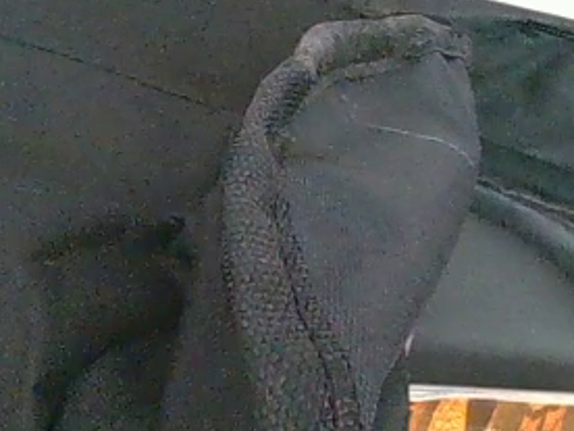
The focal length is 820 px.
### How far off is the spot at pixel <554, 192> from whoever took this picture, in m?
Somewhere near 0.308 m.

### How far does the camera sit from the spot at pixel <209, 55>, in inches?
It's 11.2 in away.

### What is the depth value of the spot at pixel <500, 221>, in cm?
Estimated at 31.1 cm.

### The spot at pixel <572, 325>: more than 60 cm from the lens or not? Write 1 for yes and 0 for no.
0

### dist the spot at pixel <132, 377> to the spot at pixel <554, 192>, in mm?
The distance is about 170 mm.

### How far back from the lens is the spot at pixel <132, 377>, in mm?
About 244 mm.

